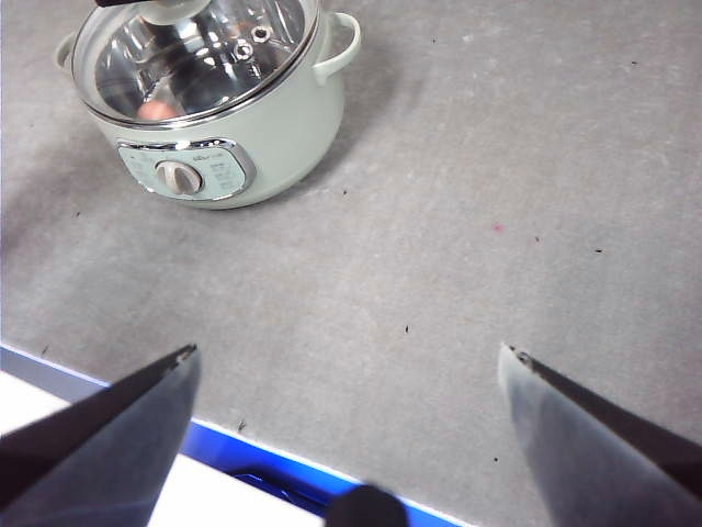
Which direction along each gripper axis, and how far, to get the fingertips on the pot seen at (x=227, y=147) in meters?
left: 0.111, up: 0.011 and forward: 0.312
